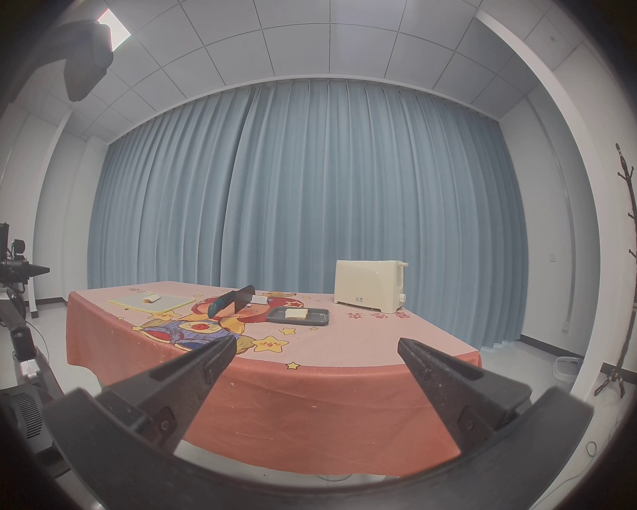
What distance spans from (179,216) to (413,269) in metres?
2.167

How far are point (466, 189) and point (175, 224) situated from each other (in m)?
2.801

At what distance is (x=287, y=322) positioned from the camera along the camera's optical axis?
393 millimetres

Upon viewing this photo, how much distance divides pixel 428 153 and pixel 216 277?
2173 millimetres

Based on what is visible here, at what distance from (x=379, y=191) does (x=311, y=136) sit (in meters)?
0.773

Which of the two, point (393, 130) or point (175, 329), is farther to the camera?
point (393, 130)

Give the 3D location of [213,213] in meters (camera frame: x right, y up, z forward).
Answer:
(-0.897, 0.355, 1.323)

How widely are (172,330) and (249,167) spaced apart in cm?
145.8

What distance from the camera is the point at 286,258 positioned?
130.9 cm

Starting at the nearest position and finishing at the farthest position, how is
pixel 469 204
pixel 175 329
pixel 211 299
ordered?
1. pixel 175 329
2. pixel 211 299
3. pixel 469 204

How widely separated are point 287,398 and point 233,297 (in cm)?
28.1

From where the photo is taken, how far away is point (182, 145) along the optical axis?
1400 mm

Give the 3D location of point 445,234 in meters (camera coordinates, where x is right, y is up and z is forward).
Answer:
(1.084, 0.176, 1.272)

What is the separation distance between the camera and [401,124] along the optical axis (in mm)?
1318

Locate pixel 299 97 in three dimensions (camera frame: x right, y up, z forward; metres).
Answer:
(-0.191, 1.619, 1.377)

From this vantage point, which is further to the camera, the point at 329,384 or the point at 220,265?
the point at 220,265

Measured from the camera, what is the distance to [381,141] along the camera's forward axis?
131.7cm

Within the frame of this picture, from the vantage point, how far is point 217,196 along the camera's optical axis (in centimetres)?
132.0

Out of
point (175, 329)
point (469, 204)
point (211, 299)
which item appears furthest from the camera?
point (469, 204)

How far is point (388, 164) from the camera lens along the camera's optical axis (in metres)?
1.310

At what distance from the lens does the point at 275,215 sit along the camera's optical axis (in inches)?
51.38

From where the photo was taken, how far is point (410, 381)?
19.6 cm

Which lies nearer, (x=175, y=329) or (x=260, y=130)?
(x=175, y=329)
